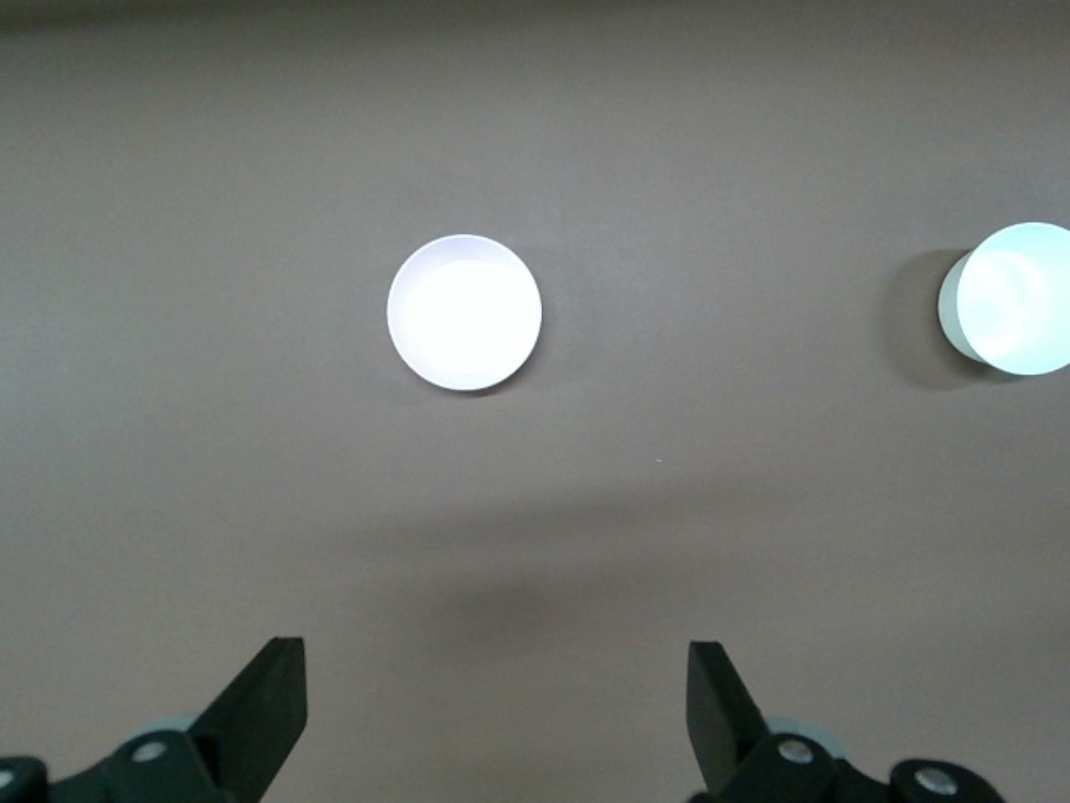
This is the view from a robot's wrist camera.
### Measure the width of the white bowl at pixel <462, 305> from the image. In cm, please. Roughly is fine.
I'd say 13 centimeters.

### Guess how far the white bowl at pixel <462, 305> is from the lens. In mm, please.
Somewhere near 535 millimeters.

